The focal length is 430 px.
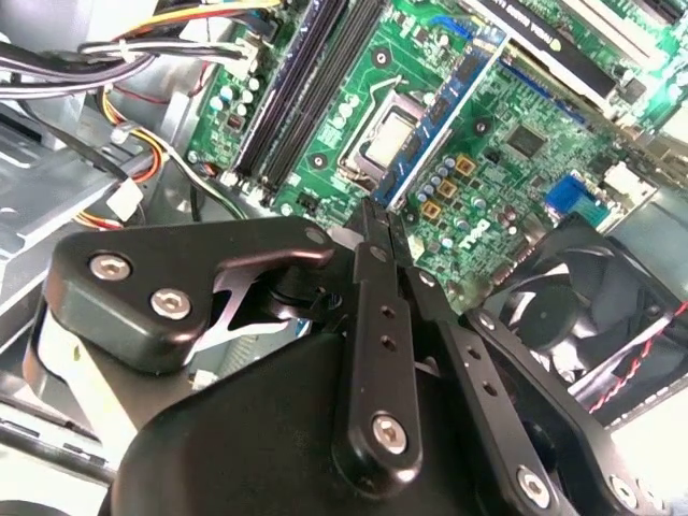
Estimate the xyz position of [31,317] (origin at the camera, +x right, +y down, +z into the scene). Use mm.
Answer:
(-173, 35, 235)

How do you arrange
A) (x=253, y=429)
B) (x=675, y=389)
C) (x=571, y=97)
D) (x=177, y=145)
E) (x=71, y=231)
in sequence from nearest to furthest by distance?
(x=253, y=429) → (x=675, y=389) → (x=571, y=97) → (x=71, y=231) → (x=177, y=145)

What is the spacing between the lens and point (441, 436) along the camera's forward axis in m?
0.078

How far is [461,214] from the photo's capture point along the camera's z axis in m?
0.299

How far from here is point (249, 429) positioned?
0.063 m

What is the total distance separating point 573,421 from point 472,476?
0.038m

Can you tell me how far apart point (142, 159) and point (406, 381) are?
24.0cm

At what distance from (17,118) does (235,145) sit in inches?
6.01

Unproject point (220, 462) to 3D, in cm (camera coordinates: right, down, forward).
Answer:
(-1.6, 2.8, 5.7)

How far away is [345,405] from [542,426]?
59mm

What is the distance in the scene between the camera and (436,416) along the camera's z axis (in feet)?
0.272

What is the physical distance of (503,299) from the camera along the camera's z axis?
0.869 feet

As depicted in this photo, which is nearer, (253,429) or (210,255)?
(253,429)

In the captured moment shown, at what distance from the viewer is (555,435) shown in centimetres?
9.6

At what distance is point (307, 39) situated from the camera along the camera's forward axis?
0.245 meters

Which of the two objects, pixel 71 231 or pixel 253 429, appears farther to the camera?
pixel 71 231

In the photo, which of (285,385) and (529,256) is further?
(529,256)

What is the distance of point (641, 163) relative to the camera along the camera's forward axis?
0.786 ft

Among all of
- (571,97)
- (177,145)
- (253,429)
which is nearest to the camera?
(253,429)

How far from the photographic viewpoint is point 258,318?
0.366ft

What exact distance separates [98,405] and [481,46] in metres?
0.177

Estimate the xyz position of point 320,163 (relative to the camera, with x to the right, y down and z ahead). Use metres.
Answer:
(-0.015, -0.061, 0.286)
